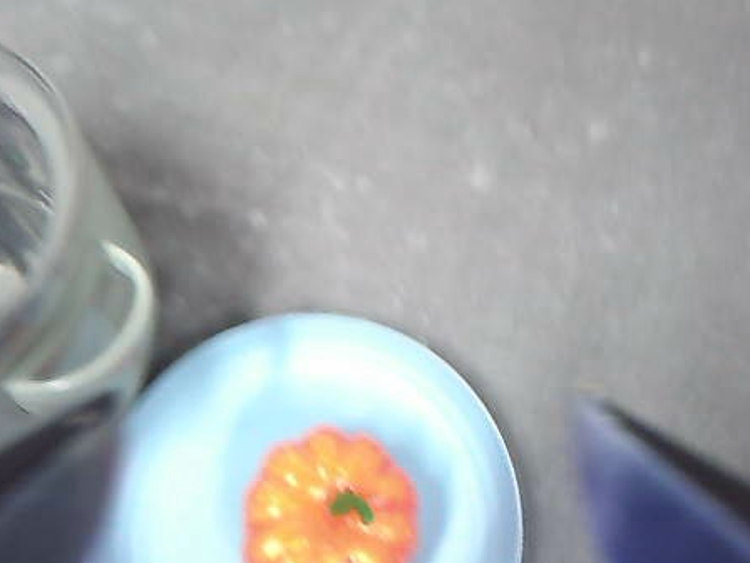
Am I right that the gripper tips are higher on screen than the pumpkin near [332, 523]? Yes.
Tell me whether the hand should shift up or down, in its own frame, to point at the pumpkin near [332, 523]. Down.
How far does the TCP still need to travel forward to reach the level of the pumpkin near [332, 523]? 5.4 inches.
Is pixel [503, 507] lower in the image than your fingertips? Yes.
